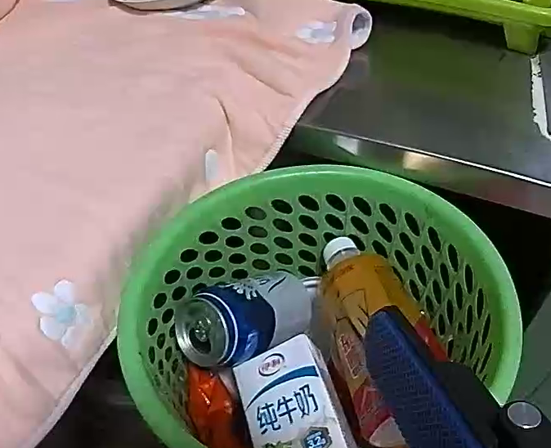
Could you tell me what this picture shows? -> A green basket with holes holds a can, a carton, a bottle and a red-orange wrapper, next to a pink flowered cloth and a metal surface.
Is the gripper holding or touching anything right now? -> It doesn't clearly hold anything, though its dark textured finger is right over the bottle, so it may be touching it.
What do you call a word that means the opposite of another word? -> An antonym
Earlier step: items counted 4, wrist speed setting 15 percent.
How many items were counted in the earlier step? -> 4 items were counted.
Could you estimate how far the orange wrapper located at column 211, row 405 is from the camera, in millimetres? -> 380
Depth-wise, the white milk carton located at column 293, row 417 or the point at column 387, row 136: which comes first? -> white milk carton located at column 293, row 417
From the camera, how far is the yellow tea bottle located at column 350, row 294, in millimetres? -> 374
i need the depth for the peach towel located at column 15, row 139
Report lengths in millimetres. -> 403
